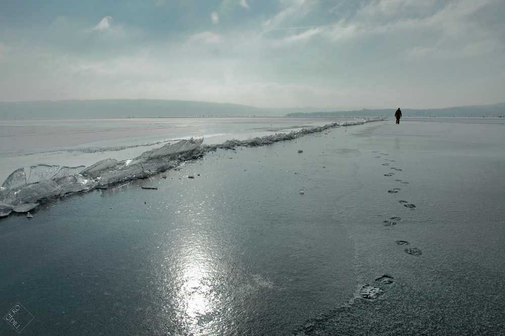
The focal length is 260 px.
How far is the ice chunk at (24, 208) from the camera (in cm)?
343.0
